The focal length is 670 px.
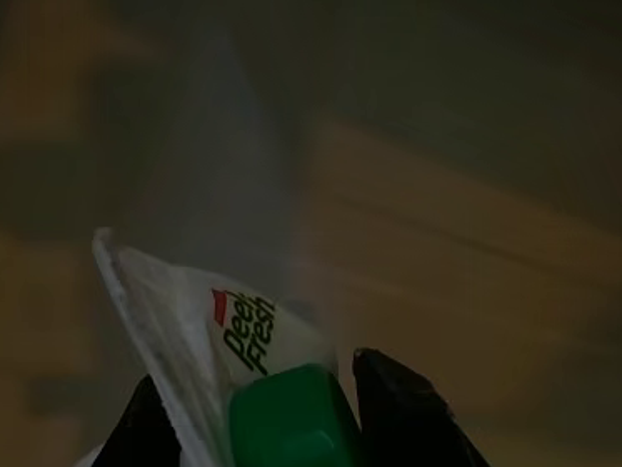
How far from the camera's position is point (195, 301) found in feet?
0.302

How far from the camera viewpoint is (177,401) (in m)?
0.072

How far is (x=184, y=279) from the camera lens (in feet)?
0.306

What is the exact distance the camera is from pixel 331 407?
0.077 meters

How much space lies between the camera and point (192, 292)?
0.092 m

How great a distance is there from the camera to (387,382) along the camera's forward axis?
8.5 centimetres

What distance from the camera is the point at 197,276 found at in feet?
0.317
